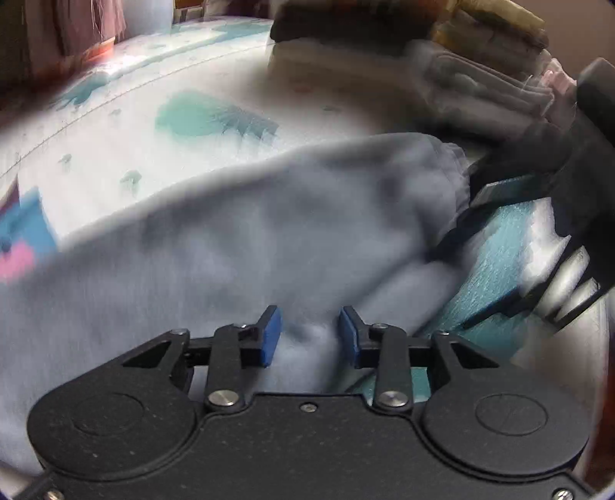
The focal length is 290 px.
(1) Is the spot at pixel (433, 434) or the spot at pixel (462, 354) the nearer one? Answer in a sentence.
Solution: The spot at pixel (433, 434) is closest.
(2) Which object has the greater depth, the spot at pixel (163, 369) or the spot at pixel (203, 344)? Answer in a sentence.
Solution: The spot at pixel (203, 344) sits farther back.
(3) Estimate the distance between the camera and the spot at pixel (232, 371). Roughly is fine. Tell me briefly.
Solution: Roughly 72 mm from the viewpoint.
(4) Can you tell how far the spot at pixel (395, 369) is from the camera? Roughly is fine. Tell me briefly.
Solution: Roughly 74 mm.
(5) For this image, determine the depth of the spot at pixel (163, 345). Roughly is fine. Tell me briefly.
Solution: Close to 82 mm.
